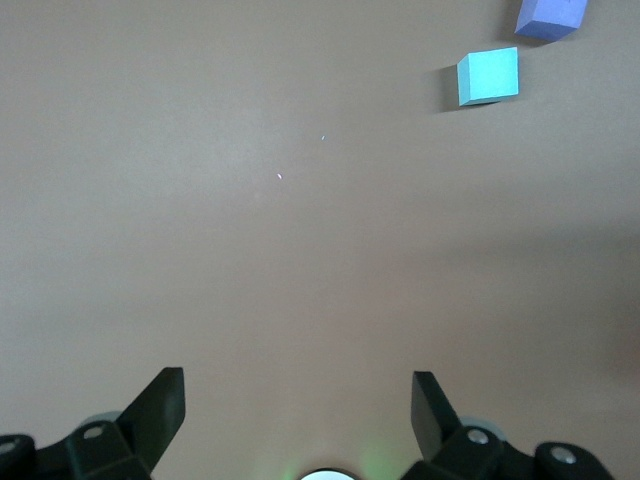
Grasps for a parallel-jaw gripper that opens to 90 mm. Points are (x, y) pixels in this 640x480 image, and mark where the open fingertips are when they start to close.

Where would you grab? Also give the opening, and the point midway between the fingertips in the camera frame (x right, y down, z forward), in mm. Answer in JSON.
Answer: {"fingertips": [[483, 50], [486, 106]], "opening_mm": 74, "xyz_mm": [223, -227, 529]}

